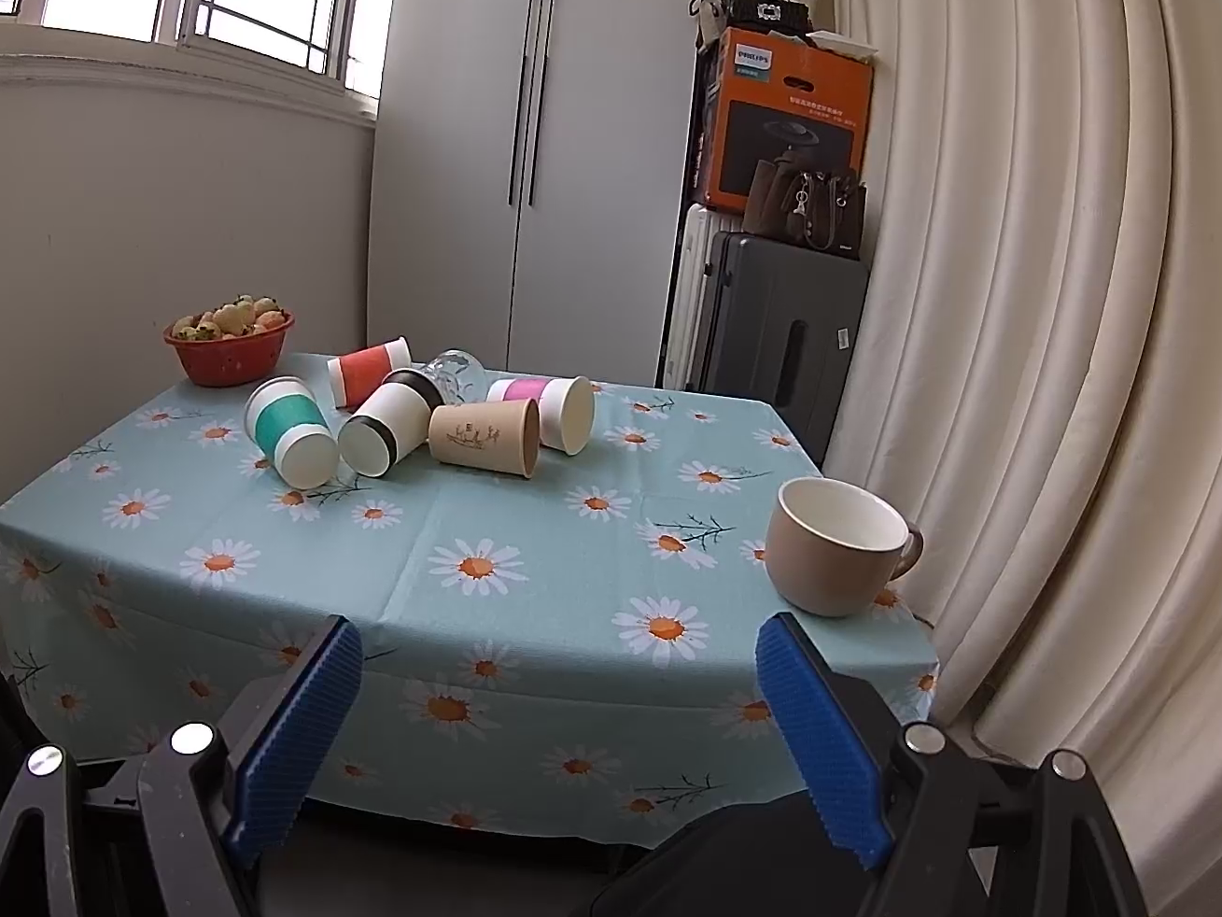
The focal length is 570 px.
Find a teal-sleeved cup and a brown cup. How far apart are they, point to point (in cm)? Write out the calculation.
Teal-sleeved cup: at (284, 420), depth ~ 44.2 cm
Brown cup: at (497, 437), depth ~ 47.8 cm
Offset across the image ~ 17.9 cm
Depth offset = 47.8 - 44.2 = 3.6 cm
Distance = sqrt(offset across the image**2 + depth offset**2) = sqrt(17.9**2 + 3.6**2) = 18.3 cm
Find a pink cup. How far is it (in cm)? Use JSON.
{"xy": [564, 399], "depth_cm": 52.6}
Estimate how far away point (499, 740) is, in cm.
36.0
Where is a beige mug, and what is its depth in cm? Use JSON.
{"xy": [834, 543], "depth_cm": 32.3}
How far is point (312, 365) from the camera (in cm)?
73.1
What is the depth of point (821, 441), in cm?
143.3
